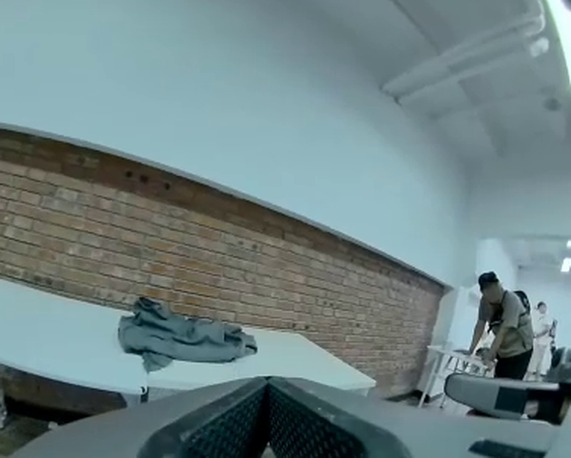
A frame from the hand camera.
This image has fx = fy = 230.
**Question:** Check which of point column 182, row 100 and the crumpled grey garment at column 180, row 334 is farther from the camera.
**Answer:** point column 182, row 100

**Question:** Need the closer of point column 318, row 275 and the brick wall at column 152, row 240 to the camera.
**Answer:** the brick wall at column 152, row 240

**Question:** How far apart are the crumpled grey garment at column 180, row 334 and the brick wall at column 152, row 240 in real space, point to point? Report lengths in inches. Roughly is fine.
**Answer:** 20 in

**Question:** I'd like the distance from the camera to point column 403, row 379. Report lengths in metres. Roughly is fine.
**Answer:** 2.06 m

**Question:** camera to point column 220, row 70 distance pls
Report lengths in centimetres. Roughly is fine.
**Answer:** 108 cm

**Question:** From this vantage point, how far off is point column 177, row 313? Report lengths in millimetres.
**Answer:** 1015 mm

